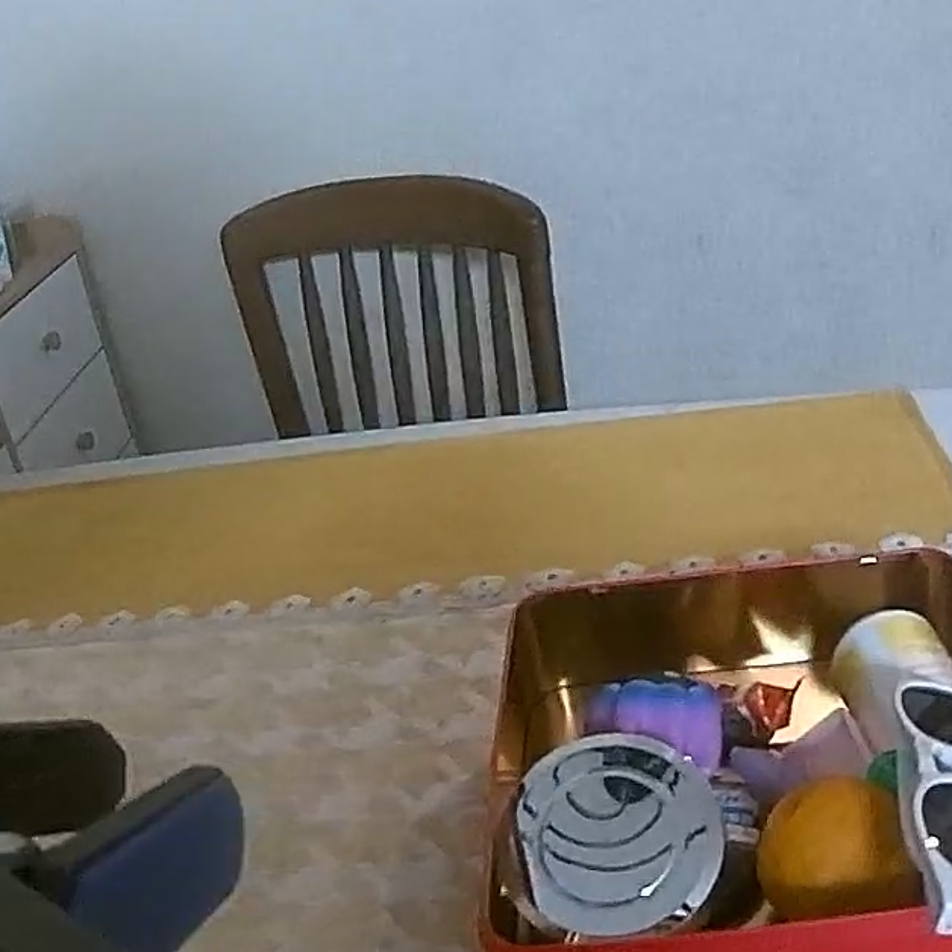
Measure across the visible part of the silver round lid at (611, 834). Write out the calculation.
True size ≈ 6.5 cm
Edge pixels: (520, 852), (720, 815)
Size in the image = sqrt((720 - 520)^2 + (852 - 815)^2) = 203 px
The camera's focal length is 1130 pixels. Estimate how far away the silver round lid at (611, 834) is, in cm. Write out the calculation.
Depth = focal length * true size / size in the image = 1130 * 6.5 / 203 = 36.2 cm
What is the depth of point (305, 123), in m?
1.240
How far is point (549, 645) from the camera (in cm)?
45.4
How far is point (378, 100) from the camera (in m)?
1.229
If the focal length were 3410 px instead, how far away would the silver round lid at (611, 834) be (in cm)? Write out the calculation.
Depth = focal length * true size / size in the image = 3410 * 6.5 / 203 = 109.2 cm
